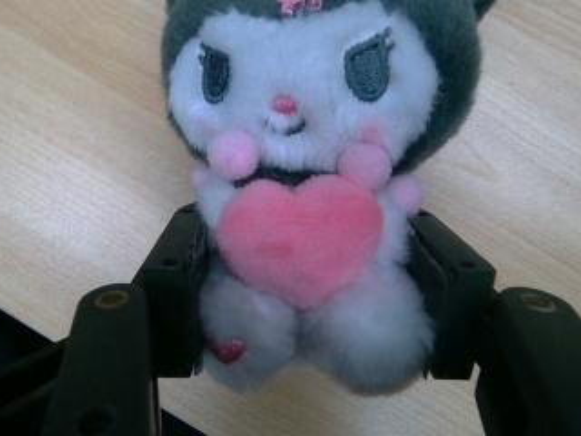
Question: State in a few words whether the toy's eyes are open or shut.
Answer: They are open.

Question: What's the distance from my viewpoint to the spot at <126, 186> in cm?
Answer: In this image, the depth of the spot at <126, 186> is roughly 14.0 cm.

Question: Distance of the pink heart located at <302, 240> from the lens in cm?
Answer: From the viewpoint of this photo, the pink heart located at <302, 240> is 6.6 cm away.

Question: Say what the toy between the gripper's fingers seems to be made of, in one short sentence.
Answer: It seems to be made of soft plush fabric.

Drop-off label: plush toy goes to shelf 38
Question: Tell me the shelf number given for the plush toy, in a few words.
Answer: Shelf 38

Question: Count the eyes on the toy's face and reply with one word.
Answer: Two

